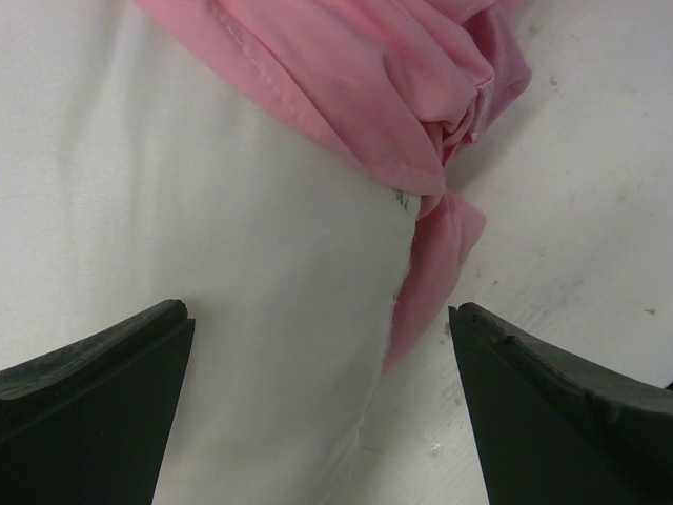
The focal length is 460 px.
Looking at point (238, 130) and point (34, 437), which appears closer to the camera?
point (34, 437)

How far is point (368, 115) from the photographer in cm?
15.5

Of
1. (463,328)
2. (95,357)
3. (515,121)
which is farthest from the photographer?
(515,121)

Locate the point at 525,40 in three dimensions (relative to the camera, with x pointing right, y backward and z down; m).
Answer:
(0.118, -0.283, -0.132)

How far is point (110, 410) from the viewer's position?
0.097m

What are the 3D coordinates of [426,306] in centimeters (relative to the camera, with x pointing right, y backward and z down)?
(5.5, -27.8, 3.3)

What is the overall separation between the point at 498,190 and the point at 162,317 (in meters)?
0.227

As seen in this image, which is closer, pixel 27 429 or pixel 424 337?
pixel 27 429

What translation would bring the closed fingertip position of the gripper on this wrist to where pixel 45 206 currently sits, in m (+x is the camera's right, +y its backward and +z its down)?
(-0.094, -0.005, -0.034)

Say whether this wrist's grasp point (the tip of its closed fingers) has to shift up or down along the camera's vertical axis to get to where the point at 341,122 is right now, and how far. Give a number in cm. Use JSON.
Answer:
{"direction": "up", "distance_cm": 6.3}

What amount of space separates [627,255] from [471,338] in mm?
198

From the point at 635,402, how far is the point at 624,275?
239 millimetres

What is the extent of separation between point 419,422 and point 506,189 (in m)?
0.160

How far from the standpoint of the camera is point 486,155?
0.288 meters

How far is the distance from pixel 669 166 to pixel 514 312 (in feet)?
0.406

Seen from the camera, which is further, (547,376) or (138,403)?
(138,403)

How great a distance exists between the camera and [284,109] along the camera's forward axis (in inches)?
5.85

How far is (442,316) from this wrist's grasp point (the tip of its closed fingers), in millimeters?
163

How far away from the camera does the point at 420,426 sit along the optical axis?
29.6 centimetres

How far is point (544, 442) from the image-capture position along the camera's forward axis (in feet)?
0.272

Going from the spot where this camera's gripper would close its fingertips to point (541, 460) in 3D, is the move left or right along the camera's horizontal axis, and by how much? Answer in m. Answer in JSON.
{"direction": "right", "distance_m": 0.044}

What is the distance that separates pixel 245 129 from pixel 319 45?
3.6 cm

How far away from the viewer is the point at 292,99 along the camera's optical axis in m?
0.148

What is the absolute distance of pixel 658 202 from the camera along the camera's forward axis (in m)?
0.267

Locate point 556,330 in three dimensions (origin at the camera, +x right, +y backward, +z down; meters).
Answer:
(0.136, -0.279, 0.048)

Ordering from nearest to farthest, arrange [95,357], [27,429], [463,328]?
1. [27,429]
2. [95,357]
3. [463,328]

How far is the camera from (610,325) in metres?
0.273
